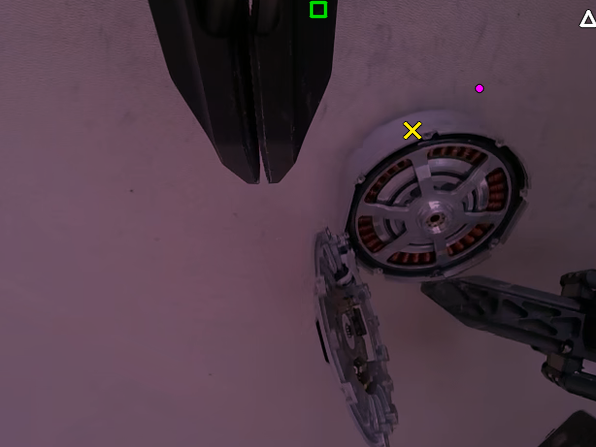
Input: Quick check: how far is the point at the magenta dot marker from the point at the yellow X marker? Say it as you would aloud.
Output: Four centimetres
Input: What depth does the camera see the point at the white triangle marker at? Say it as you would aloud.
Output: Sixteen centimetres
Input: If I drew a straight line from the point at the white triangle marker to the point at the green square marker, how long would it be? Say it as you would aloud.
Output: Seventeen centimetres
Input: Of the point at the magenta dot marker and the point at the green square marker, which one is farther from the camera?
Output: The point at the magenta dot marker
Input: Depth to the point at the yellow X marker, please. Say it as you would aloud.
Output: Seventeen centimetres
